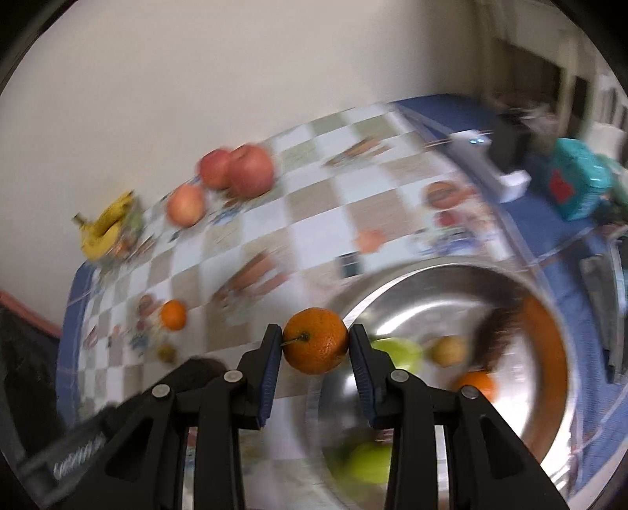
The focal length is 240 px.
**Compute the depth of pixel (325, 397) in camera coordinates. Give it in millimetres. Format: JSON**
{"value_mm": 170}

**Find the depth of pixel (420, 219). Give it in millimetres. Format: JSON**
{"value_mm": 233}

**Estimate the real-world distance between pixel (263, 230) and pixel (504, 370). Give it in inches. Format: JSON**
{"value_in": 11.9}

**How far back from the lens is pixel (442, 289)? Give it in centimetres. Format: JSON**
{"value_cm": 18.9}

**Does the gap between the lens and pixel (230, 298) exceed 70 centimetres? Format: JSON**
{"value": false}

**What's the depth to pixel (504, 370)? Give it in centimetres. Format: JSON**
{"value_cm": 14.7}

